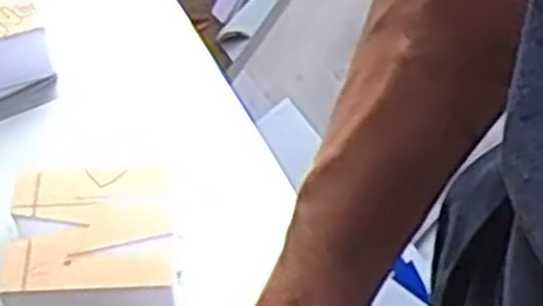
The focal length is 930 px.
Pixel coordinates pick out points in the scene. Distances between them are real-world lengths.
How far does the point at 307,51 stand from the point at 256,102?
0.388 feet

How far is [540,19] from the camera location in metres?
0.302

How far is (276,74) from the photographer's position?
1520mm

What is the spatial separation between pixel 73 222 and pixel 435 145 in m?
0.198

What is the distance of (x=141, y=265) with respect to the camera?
1.480ft

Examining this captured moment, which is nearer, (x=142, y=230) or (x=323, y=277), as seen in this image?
(x=323, y=277)

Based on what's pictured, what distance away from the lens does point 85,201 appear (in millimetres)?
473

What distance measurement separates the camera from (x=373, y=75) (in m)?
0.356

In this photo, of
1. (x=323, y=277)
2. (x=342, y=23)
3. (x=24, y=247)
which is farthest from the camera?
(x=342, y=23)

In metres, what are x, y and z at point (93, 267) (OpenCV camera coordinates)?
(-0.086, 0.055, 0.450)

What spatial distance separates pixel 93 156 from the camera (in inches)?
22.88

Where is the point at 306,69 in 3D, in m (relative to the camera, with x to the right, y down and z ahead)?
(0.056, -0.136, 1.504)

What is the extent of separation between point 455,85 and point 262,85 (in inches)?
46.68

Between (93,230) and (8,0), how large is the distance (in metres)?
0.181

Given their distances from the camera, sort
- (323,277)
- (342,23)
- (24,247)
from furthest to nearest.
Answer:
(342,23) > (24,247) > (323,277)

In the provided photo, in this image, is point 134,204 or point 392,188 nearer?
point 392,188

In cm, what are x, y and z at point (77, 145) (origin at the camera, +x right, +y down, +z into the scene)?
(-12.0, -0.5, 57.8)

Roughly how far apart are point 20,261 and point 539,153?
10.55 inches

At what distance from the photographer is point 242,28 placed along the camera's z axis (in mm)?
1634

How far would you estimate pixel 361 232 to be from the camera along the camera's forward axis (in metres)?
0.353

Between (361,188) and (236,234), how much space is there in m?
0.230

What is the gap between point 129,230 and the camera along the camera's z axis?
462 millimetres

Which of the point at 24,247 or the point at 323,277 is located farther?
the point at 24,247
